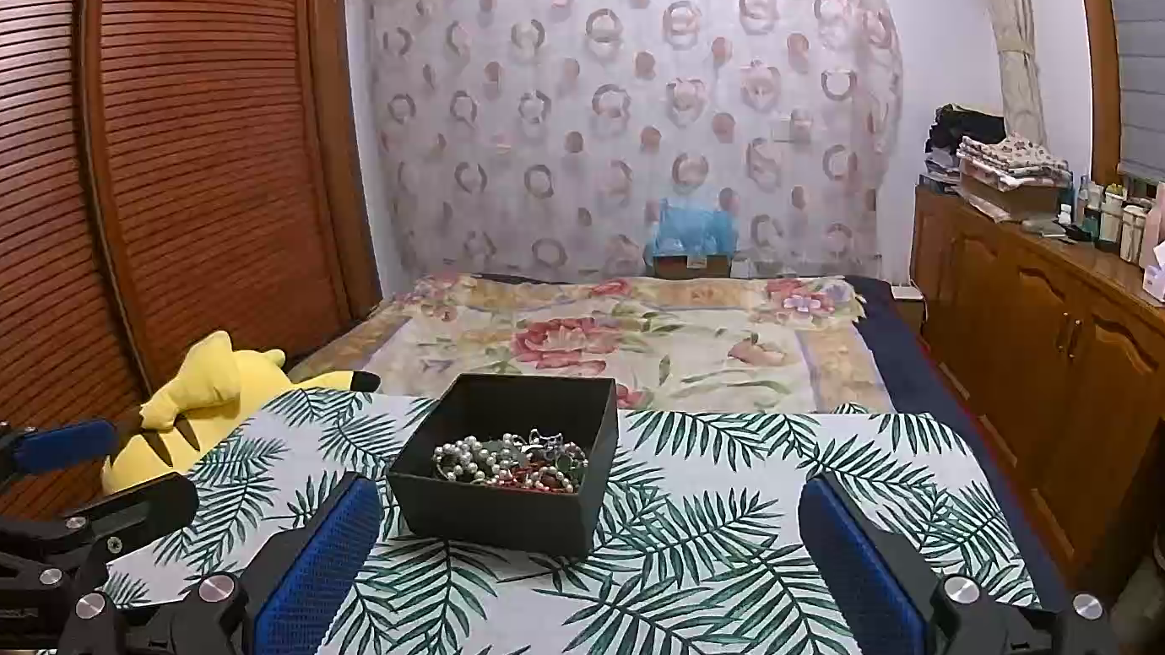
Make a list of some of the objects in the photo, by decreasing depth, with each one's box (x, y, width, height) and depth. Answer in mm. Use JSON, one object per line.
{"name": "blue plastic bag", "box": [646, 198, 91, 64], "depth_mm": 2070}
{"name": "floral bed", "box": [292, 274, 599, 138], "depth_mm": 1140}
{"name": "yellow plush toy", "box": [101, 331, 278, 164], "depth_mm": 647}
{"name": "black box", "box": [387, 374, 231, 182], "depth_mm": 410}

